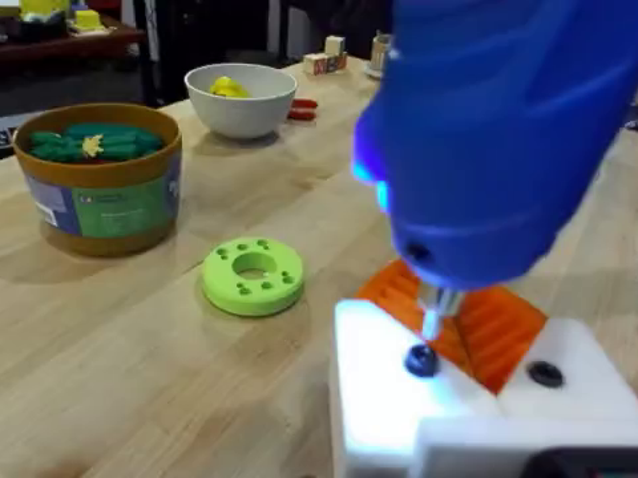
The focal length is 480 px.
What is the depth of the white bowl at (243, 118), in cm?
62.1
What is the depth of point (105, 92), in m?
3.18
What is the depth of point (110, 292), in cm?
40.7
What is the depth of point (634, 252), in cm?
52.4
